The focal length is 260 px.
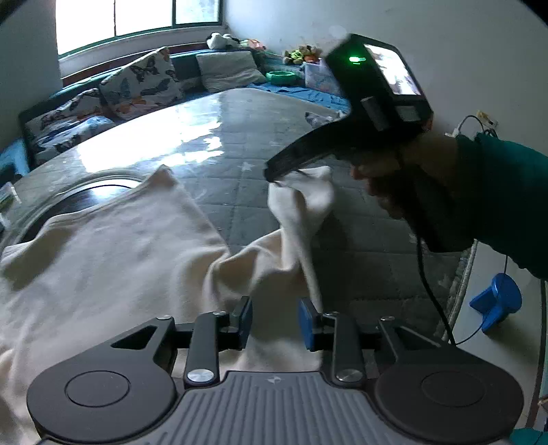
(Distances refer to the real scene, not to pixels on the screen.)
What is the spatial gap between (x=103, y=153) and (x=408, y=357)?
51.1cm

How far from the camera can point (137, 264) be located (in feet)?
0.690

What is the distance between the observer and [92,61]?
1.447 meters

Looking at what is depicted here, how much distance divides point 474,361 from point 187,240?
0.755ft

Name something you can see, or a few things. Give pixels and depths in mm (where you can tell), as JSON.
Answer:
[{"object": "cream garment", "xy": [113, 260], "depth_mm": 211}, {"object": "blue stool", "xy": [497, 301]}, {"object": "teal sleeve", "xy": [497, 192]}, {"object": "grey quilted table", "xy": [240, 144], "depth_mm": 385}, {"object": "cream cloth", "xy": [305, 199], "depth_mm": 245}]

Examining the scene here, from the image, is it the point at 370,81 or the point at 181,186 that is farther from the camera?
the point at 181,186

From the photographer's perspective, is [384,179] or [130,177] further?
[130,177]

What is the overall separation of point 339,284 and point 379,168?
0.335ft

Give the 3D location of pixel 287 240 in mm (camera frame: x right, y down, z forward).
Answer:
(10, 0, 217)

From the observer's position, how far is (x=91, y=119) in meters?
1.210

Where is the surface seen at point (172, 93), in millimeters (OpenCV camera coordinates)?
(-806, -1150, 1630)

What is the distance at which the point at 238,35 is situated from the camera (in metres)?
2.278

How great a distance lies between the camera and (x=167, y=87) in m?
1.581

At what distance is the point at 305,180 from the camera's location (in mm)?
295

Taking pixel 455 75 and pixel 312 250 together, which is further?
pixel 455 75

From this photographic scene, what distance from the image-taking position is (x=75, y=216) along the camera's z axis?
0.244 meters

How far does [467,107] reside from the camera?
126.8 centimetres
